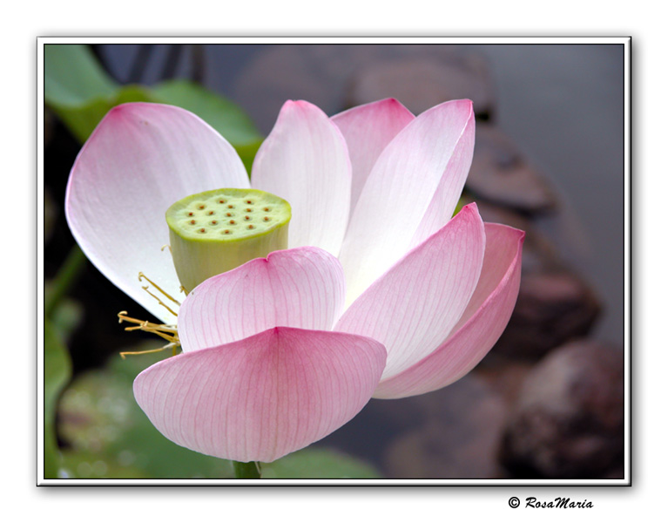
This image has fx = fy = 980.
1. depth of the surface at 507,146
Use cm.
approximately 57.3 centimetres
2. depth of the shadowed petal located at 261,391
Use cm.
approximately 31.3 centimetres
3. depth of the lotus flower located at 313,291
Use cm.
approximately 31.9 centimetres
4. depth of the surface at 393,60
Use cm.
approximately 56.2 centimetres
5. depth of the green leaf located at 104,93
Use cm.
approximately 60.1 centimetres
